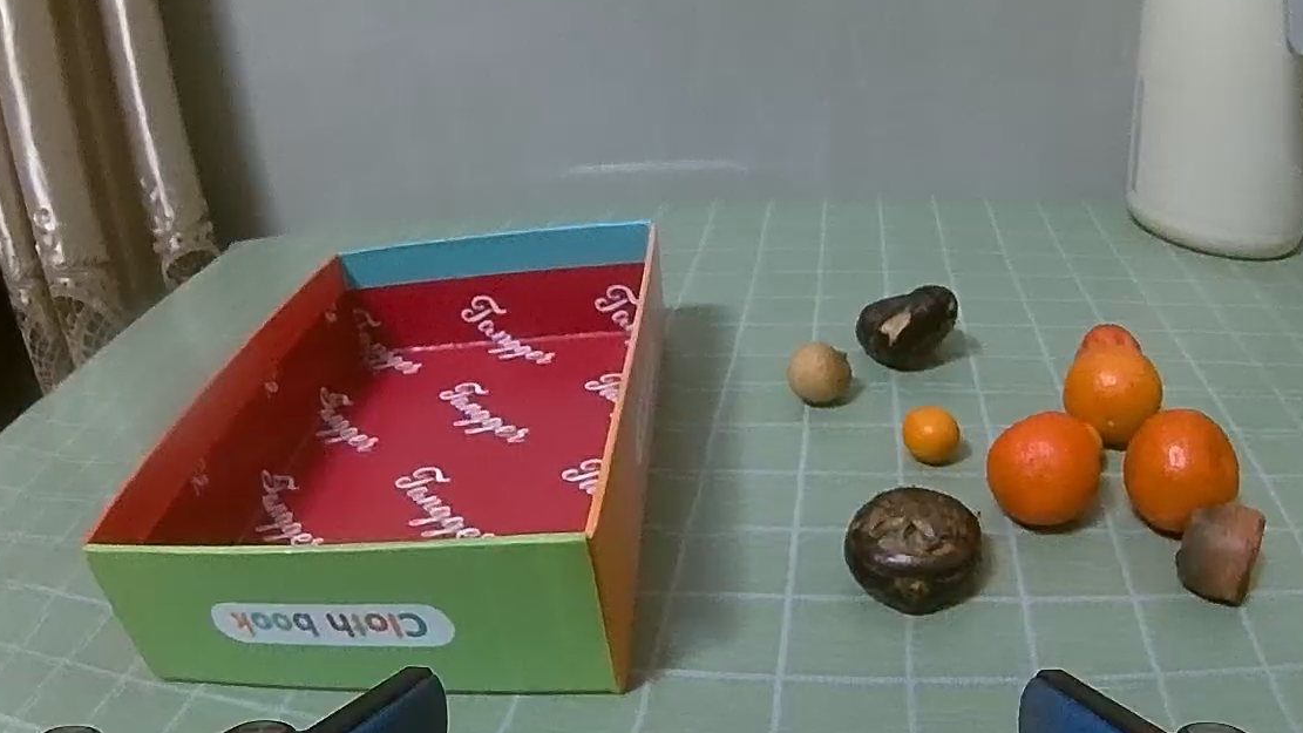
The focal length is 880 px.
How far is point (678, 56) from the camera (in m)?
0.597
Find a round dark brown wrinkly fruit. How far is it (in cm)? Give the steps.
Location: (915, 542)
Edge pixels: (845, 550), (981, 550)
Size in pixels = 981 - 845 = 136 px
Physical size ≈ 4.2 cm
Depth = focal length × physical size / size in pixels = 880 × 4.2 / 136 = 27.2 cm
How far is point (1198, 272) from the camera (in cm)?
47.1
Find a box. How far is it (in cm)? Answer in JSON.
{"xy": [414, 473], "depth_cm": 34.0}
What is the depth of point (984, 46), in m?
0.559
